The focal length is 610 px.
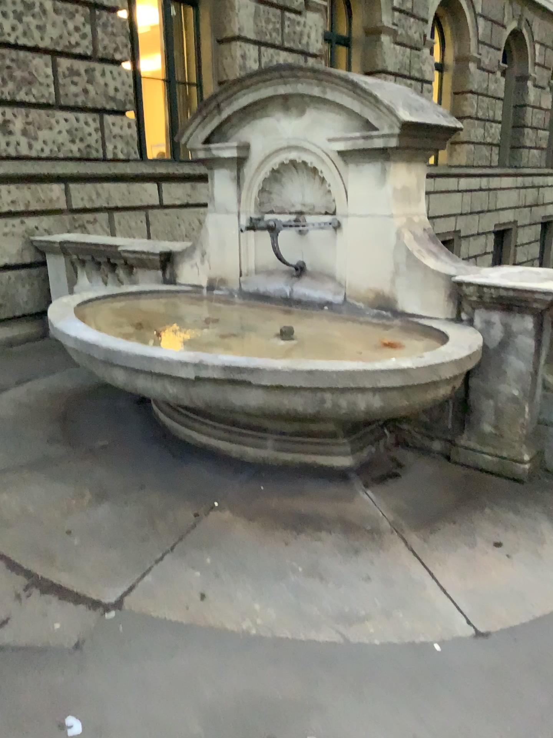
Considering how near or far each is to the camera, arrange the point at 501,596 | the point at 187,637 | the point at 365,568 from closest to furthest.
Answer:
the point at 187,637 < the point at 501,596 < the point at 365,568

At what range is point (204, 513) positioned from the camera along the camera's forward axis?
3006mm

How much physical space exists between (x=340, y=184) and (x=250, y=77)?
0.89 metres

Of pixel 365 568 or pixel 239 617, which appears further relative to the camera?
pixel 365 568

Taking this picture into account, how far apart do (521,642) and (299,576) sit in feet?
2.82

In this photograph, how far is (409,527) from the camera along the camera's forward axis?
9.36 ft

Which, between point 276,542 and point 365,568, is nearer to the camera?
point 365,568

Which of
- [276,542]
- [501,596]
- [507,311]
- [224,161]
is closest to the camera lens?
[501,596]

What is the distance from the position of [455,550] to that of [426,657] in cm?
68

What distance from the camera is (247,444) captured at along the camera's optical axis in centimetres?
355

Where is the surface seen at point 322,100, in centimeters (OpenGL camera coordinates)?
(28, 153, -360)

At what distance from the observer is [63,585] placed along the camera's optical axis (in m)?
2.48

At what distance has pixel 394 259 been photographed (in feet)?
11.7

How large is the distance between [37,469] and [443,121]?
3.07m

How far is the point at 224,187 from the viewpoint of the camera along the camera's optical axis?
432cm

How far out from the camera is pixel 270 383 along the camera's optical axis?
8.91 ft

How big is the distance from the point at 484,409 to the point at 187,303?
2.42 metres

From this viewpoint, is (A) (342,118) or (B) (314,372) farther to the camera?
(A) (342,118)

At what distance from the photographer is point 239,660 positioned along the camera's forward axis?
2.08 meters

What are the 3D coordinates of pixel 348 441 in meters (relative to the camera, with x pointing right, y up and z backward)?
(0.42, -0.46, -3.47)

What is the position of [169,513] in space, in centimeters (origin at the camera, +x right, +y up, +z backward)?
(-52, -75, -301)

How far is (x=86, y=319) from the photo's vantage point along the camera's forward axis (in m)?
4.39

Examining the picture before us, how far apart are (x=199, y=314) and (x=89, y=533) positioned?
86.3 inches
